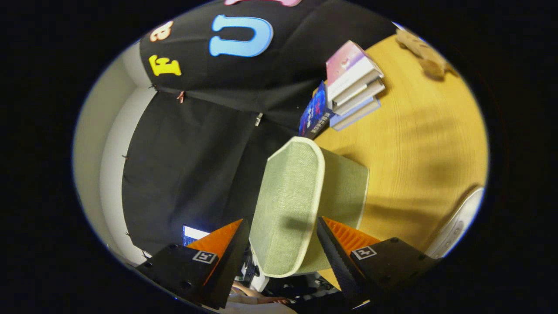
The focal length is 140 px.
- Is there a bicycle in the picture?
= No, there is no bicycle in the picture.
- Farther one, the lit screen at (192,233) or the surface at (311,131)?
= lit screen at (192,233)
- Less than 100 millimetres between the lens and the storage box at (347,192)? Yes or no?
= no
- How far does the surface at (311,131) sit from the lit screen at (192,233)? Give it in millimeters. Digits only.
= 1040
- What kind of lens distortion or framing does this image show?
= Wide fisheye view with dark corners
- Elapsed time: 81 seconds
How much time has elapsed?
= 81 seconds have elapsed.
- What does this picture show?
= A fisheye view from a gripper with orange-tipped jaws shows a pale green fabric-like bin on a light wooden table, with books nearby and colourful letters on a black backdrop.
